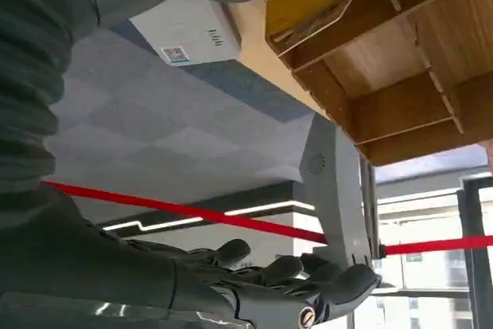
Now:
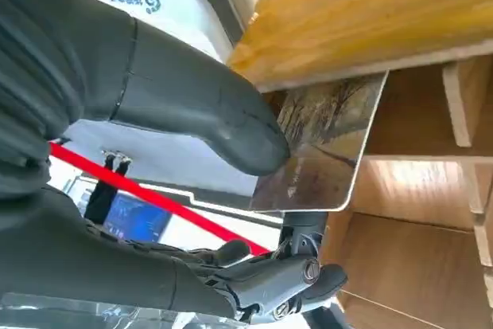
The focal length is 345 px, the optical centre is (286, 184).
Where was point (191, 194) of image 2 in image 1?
[139, 221]
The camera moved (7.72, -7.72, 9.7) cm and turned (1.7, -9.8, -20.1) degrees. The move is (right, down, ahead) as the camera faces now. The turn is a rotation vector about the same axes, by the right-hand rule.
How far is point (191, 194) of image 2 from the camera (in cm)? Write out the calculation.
Same point in image 1: (139, 221)
Lens distortion: small
Corrected for the turn = (139, 221) rotated by (-1.7, 9.8, 20.1) degrees = (198, 189)
Disparity in x = 198 − 191 = 7 px, too small to triangulate
Depth by eye ≈ 518.4 cm
